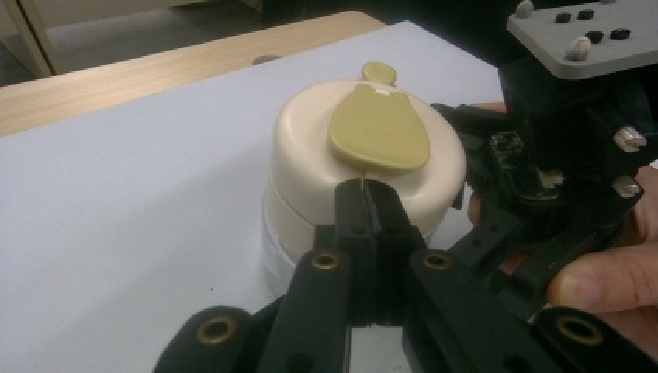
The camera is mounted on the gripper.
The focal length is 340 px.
Seen from the camera, point (x=59, y=246) lies at a depth of 7.9 inches.
From the lens, point (x=107, y=299) is about 7.3 inches away.
The distance between the lens and point (x=267, y=137) is 11.6 inches.
